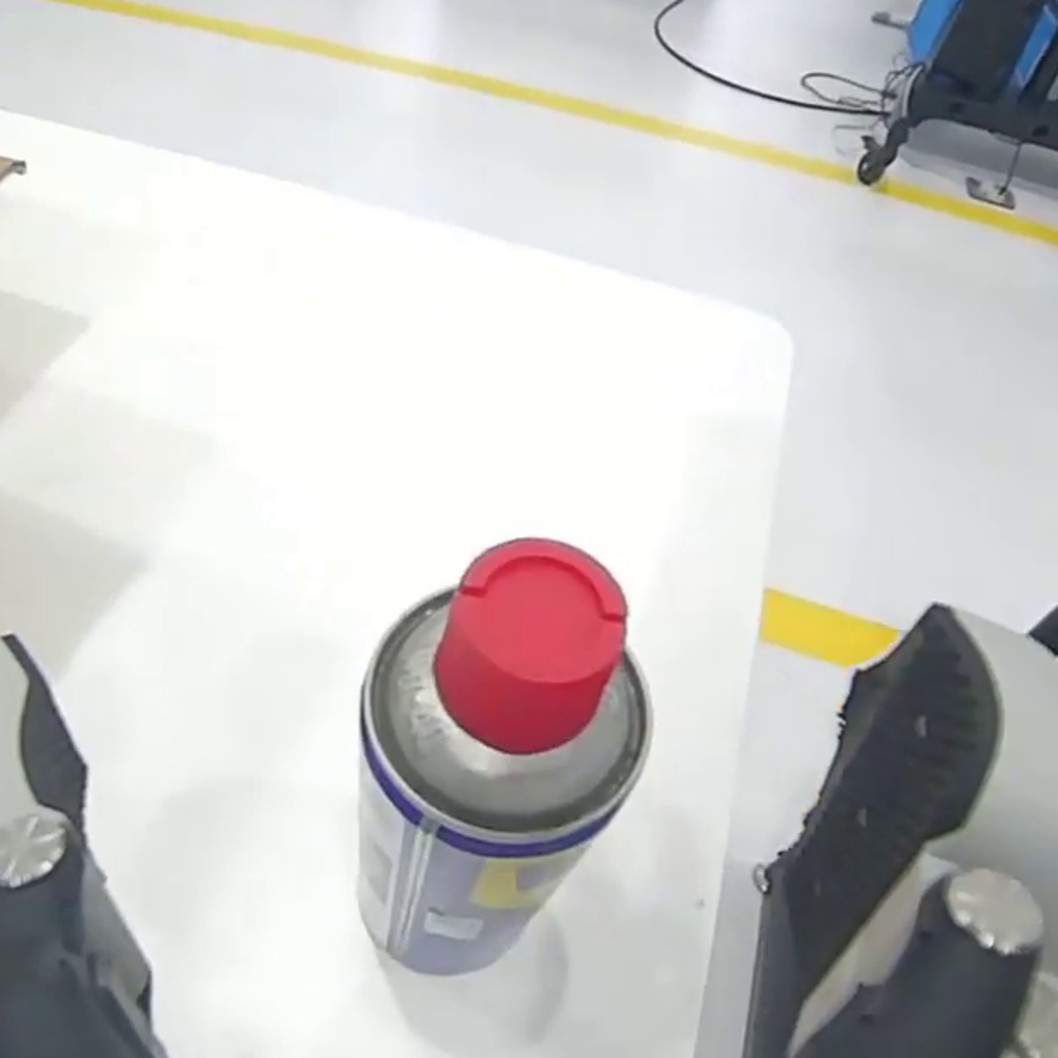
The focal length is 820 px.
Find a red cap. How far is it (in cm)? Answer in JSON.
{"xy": [529, 645], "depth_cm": 14.8}
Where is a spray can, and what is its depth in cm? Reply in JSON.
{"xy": [507, 726], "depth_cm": 15.8}
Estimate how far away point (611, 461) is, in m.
0.441
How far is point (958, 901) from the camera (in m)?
0.069
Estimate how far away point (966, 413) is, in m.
1.492
